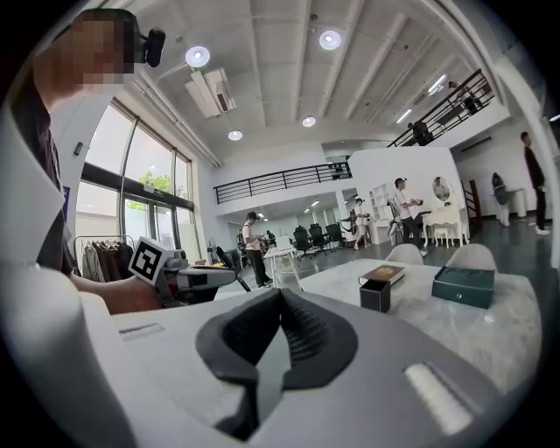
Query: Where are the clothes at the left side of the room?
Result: The clothes are hanging on a rack next to the large windows.
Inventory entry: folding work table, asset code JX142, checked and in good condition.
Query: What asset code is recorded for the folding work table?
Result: JX142
Query: Please tell me the depth of the spot at pixel (374, 294) as seen from the camera. Report lengths in m.
Result: Around 0.38 m.
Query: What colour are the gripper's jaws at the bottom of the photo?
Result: Black
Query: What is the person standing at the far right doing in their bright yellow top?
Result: The person at the far right is wearing a dark top, not a bright yellow one, and is just standing there.
